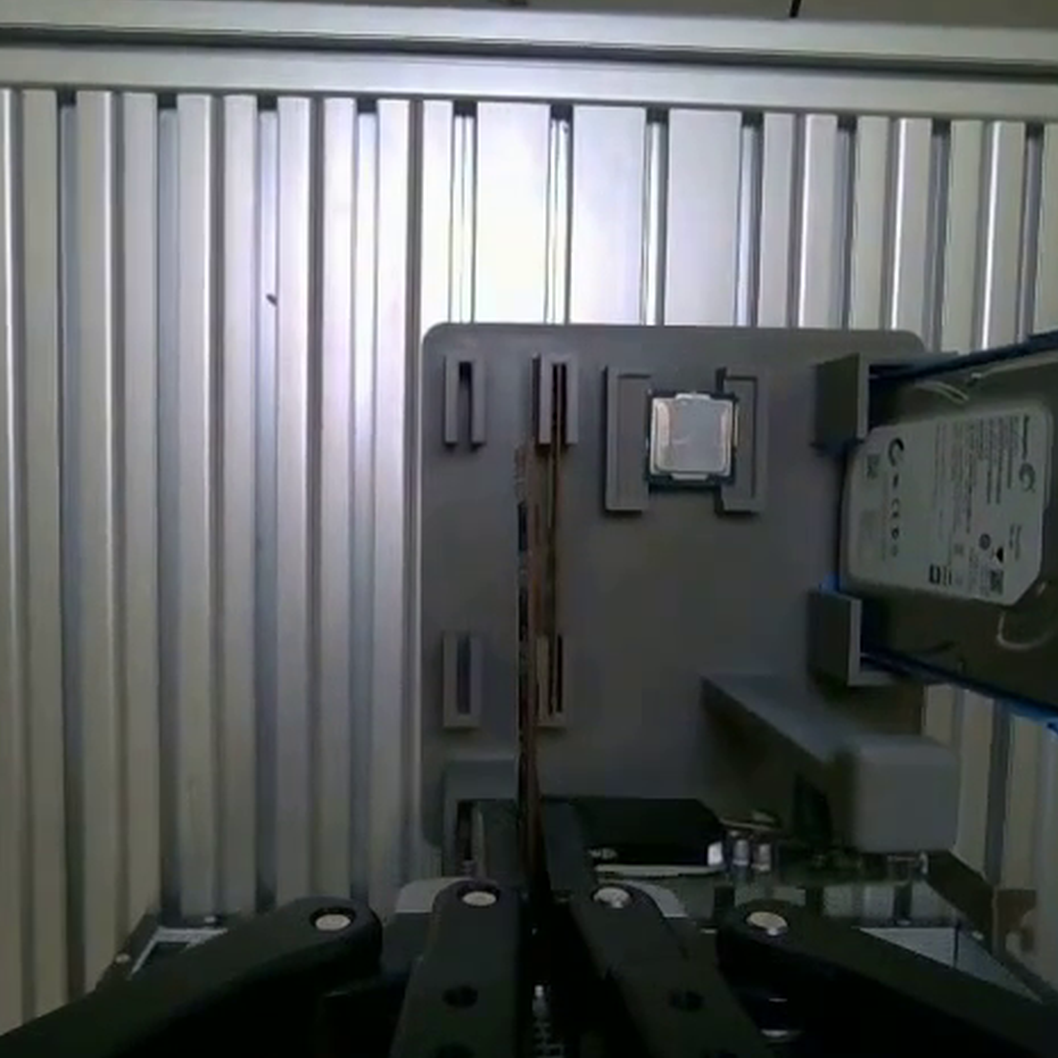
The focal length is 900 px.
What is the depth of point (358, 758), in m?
0.375
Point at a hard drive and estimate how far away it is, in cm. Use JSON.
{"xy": [1009, 526], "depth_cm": 26.4}
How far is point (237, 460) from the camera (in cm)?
36.6
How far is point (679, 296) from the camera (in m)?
0.366
